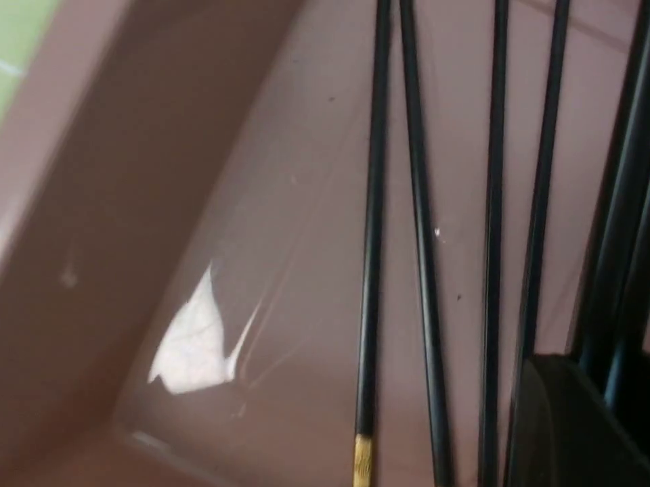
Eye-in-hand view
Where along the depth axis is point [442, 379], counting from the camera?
234 millimetres
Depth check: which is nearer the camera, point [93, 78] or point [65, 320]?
Point [93, 78]
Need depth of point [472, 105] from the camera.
233 millimetres
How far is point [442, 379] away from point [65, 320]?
135 millimetres
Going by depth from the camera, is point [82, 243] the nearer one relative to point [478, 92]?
Yes
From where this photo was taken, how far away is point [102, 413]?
223 millimetres
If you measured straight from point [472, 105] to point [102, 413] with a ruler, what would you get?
178 millimetres
